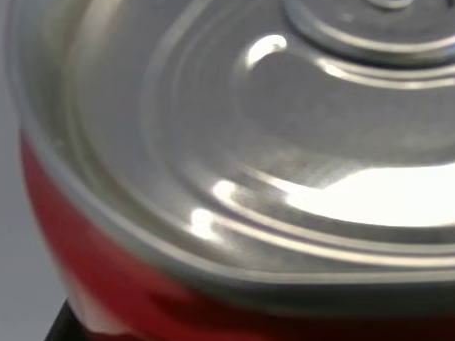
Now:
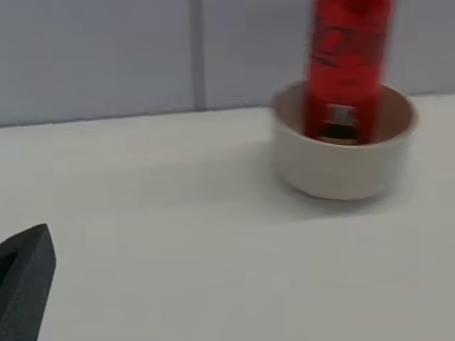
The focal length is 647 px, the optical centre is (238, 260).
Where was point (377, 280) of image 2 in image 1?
out of view
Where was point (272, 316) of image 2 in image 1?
out of view
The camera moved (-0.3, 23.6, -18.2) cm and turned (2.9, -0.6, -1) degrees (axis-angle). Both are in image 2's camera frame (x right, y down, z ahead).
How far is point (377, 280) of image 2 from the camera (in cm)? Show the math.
Match in image 1: out of view, so can't triangulate
Depth by eye ≈ 43.7 cm
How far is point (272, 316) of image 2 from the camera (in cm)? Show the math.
Match in image 1: out of view, so can't triangulate
Depth by eye ≈ 41.3 cm
